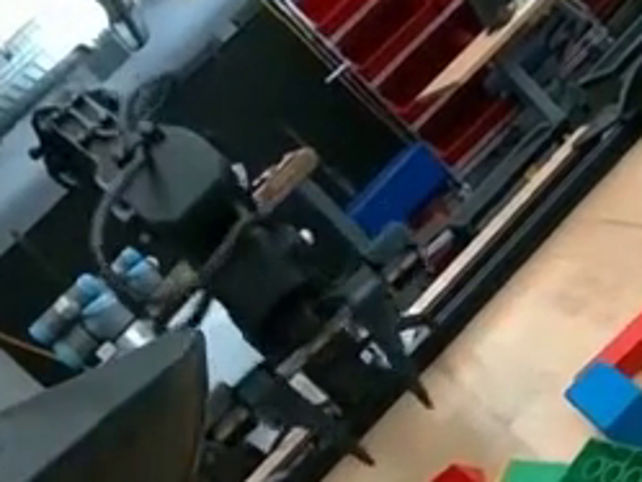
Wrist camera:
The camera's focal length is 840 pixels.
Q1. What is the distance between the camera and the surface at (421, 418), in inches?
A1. 26.8 in

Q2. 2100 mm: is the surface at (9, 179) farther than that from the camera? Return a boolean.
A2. true

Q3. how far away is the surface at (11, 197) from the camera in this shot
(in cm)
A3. 494.9 cm

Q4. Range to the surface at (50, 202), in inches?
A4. 195.1 in

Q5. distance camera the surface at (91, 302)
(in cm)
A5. 288.7 cm

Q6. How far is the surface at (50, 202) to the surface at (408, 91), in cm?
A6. 217.4 cm

